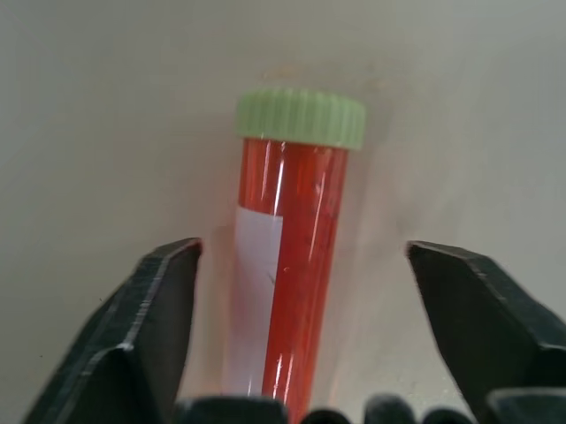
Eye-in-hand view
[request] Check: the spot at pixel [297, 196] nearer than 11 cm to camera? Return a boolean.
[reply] true
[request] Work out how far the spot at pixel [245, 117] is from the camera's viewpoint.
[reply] 9.0 cm
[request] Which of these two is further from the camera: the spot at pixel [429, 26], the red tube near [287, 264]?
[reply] the spot at pixel [429, 26]
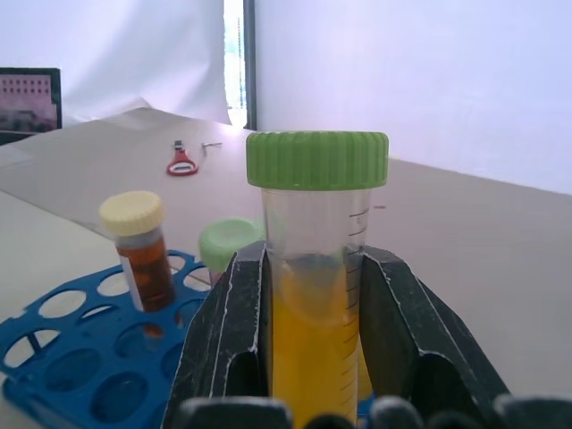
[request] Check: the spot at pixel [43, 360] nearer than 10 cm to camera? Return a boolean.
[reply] false
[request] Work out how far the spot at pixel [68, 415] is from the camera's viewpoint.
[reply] 16.3 cm
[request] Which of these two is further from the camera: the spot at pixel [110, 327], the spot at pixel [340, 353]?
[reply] the spot at pixel [110, 327]
